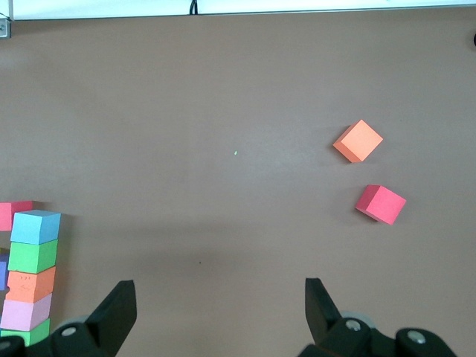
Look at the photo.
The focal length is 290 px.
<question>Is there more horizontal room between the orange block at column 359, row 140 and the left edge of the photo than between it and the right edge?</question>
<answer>yes</answer>
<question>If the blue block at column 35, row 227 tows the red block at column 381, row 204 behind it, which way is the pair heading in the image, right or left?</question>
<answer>left</answer>
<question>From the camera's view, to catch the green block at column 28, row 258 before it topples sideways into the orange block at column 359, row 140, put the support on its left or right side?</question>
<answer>right</answer>
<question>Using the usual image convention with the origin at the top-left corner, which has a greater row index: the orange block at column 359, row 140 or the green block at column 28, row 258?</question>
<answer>the green block</answer>
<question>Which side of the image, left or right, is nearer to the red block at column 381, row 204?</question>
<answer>right</answer>
